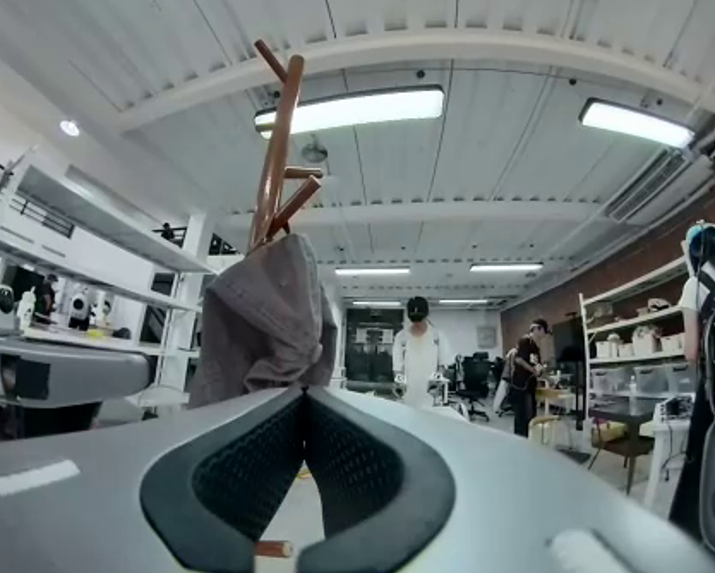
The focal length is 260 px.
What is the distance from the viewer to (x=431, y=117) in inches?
56.99

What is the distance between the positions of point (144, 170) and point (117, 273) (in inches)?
136.71

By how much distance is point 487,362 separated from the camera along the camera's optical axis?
5722 mm

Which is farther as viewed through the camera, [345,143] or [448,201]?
[448,201]

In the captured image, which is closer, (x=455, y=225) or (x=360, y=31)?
(x=360, y=31)

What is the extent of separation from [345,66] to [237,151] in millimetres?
1481

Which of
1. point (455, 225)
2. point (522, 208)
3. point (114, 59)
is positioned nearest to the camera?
point (114, 59)

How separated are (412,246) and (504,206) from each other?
5.482 feet

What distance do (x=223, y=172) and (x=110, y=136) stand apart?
1.28m

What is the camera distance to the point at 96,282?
117.7cm

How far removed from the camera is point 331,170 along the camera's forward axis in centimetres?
254.2

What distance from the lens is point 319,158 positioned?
1770 mm

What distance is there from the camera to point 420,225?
3.68 metres

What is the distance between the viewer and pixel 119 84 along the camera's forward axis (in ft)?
3.82

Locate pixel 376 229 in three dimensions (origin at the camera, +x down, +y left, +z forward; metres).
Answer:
(-0.842, -0.291, 3.801)

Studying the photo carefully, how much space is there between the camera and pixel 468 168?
2.48 meters

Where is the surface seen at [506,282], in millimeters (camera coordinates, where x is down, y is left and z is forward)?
(-54, -3410, 5743)
